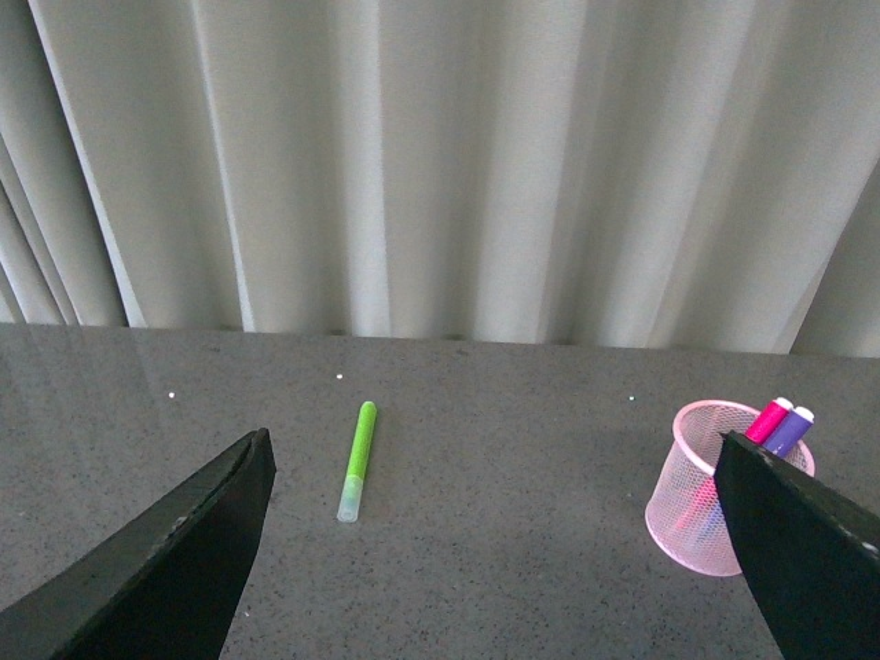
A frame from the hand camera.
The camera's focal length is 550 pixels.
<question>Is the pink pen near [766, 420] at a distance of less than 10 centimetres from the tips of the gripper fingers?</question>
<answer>no</answer>
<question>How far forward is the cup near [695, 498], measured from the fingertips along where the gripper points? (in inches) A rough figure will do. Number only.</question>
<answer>8</answer>
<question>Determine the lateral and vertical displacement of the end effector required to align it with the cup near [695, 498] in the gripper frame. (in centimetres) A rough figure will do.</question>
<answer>right 17 and down 22</answer>
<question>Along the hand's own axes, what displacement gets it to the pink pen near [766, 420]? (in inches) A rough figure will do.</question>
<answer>right 8, down 6 and forward 8</answer>
